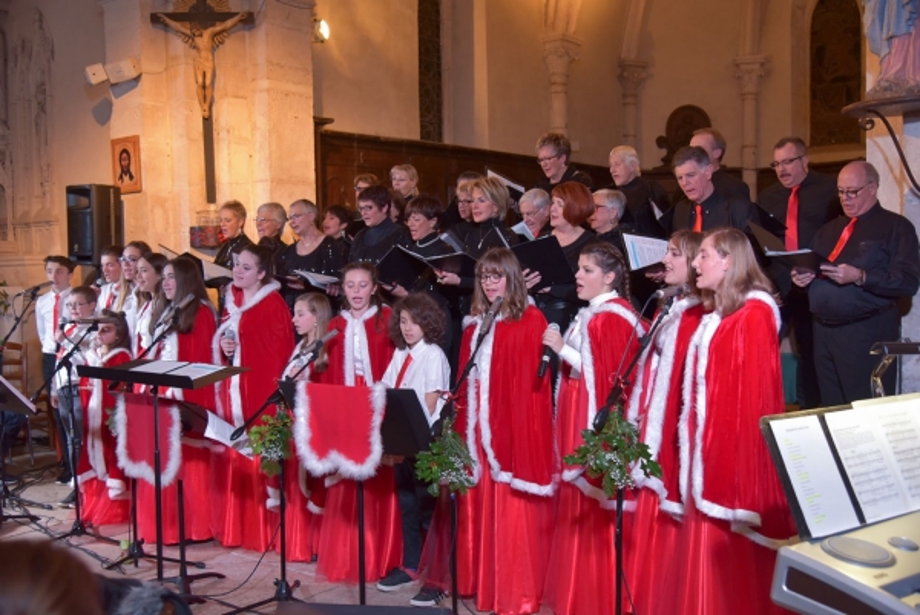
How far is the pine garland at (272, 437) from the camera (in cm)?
423.8
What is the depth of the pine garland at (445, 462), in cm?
369.9
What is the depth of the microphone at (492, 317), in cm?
399.9
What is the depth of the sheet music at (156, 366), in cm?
438.7
